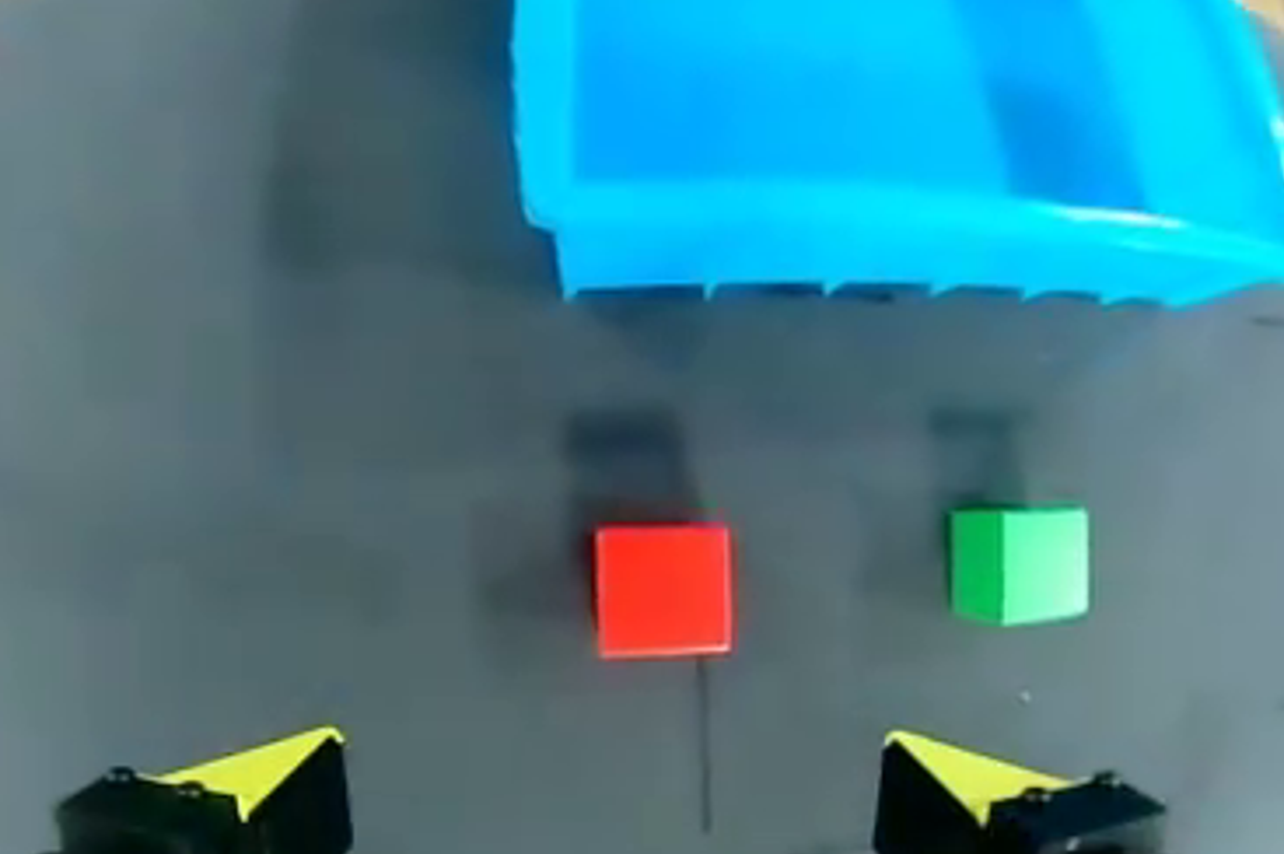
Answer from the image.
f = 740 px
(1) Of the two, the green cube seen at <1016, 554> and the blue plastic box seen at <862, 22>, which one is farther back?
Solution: The blue plastic box
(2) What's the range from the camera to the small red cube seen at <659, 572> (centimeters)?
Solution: 16.4 centimeters
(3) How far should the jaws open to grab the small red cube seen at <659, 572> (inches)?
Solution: 1.2 inches
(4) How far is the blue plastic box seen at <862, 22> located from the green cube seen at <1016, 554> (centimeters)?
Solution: 17.1 centimeters
